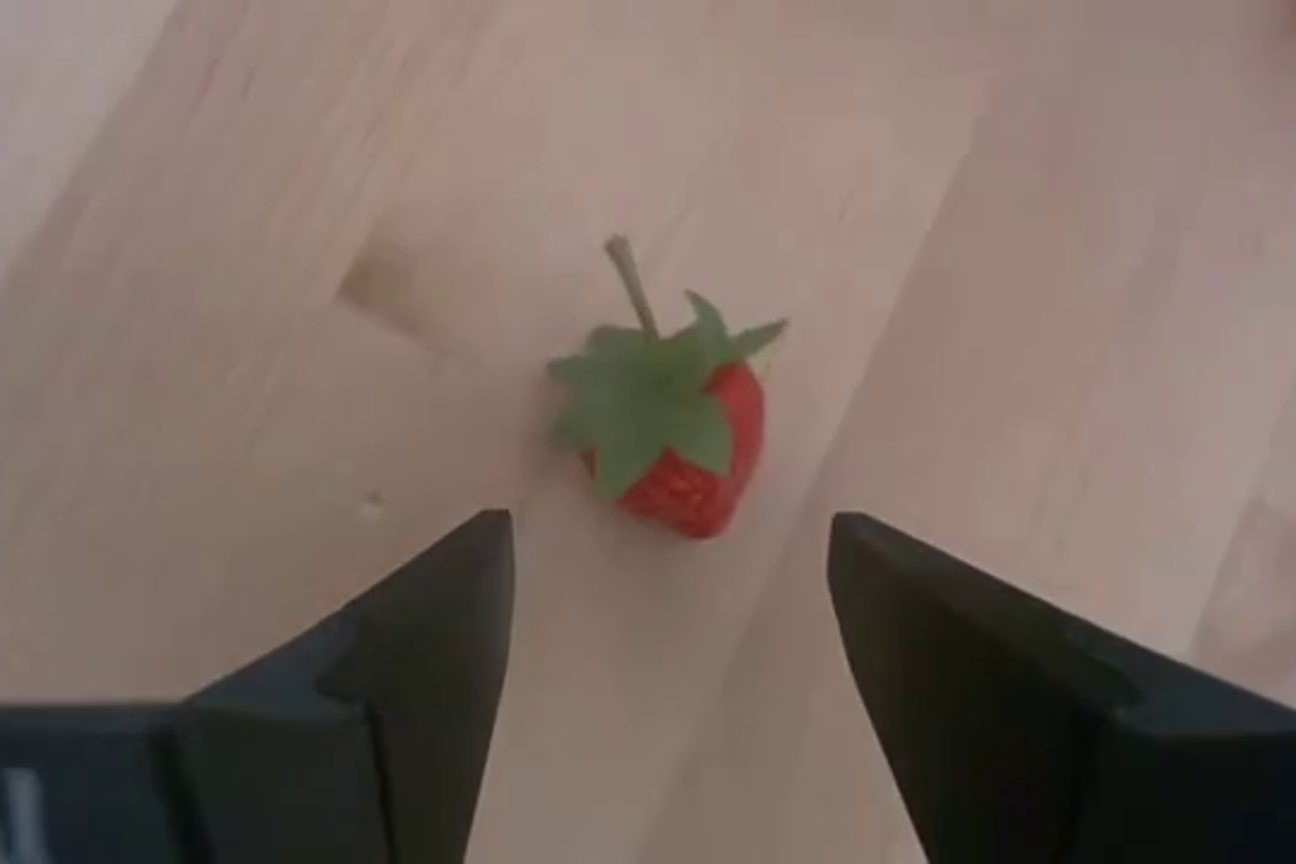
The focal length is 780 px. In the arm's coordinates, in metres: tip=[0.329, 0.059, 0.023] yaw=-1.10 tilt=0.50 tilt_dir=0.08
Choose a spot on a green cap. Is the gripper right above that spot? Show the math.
Green cap: at (675, 438)
Spot straight below the gripper: (604, 550)
Gap right in the image ~ 0.005 m
Gap up in the image ~ 0.018 m
Image right, in the arm's axes = (cos(yaw), sin(yaw)) = (cos(-1.10), sin(-1.10)) = (0.454, -0.891)
Image up, in the arm's axes = (-sin(yaw), cos(yaw)) = (0.891, 0.454)
Move = gap right * image right + gap up * image up = 0.005 * (0.454, -0.891) + 0.018 * (0.891, 0.454) = (0.018, 0.004) m
New position = tip + move = (0.329, 0.059) + (0.018, 0.004) = (0.347, 0.063) m
Distance to move = sqrt(0.018**2 + 0.004**2) = 0.018 m
Lined up (within 0.02 m)? 0.018 < 0.02, so yes
